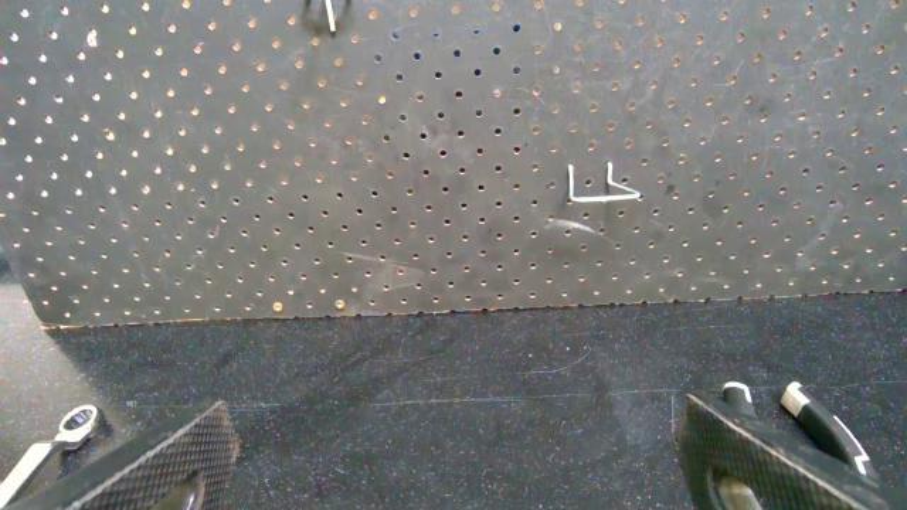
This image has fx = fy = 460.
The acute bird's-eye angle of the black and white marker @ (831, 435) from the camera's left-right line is 81°.
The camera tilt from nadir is 60°.
